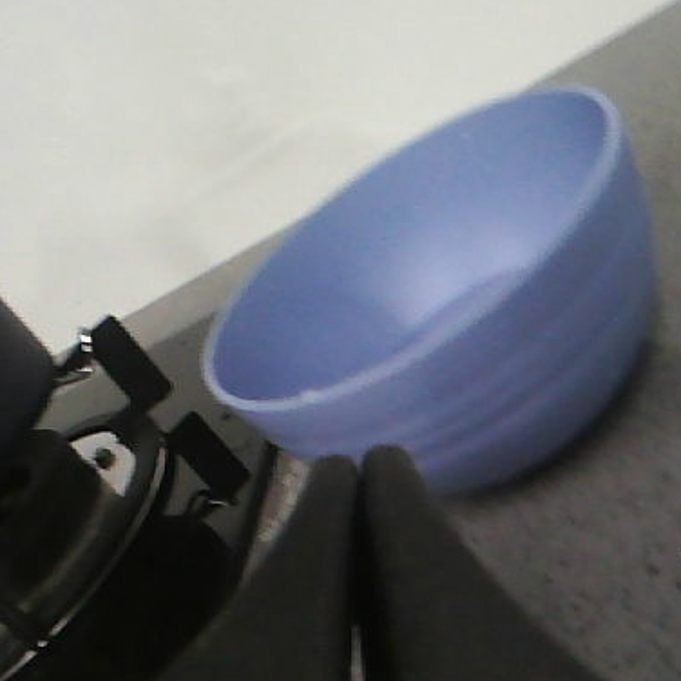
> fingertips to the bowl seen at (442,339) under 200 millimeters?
yes
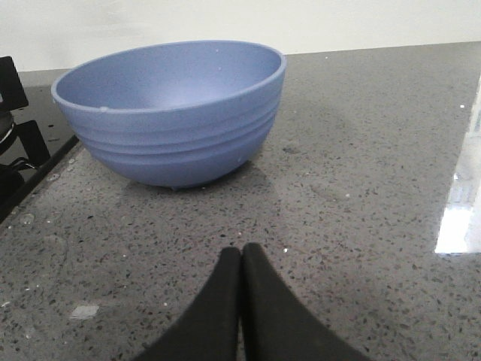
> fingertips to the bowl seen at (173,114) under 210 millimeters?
yes
